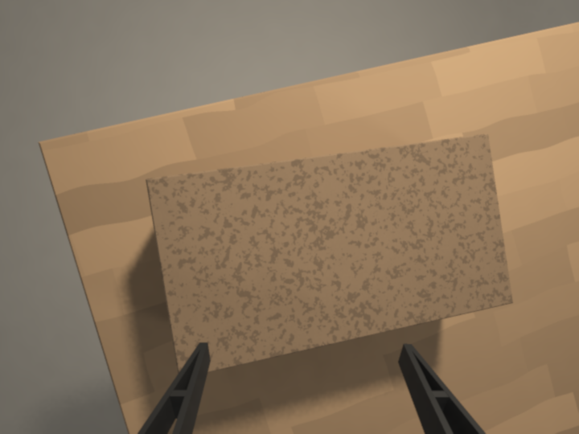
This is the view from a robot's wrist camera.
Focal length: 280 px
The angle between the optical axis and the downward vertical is 8°.
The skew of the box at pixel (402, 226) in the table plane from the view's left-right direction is 9°.
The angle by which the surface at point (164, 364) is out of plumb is 90°.
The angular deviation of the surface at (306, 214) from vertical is 90°.
